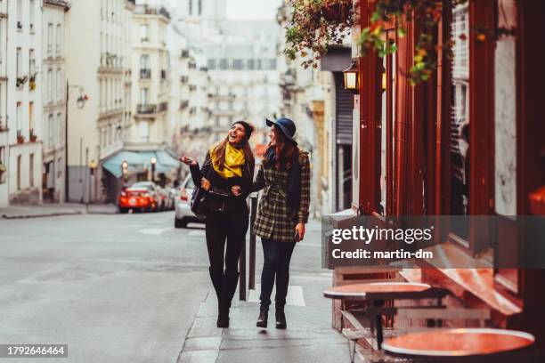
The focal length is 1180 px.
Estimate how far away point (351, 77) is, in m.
13.371
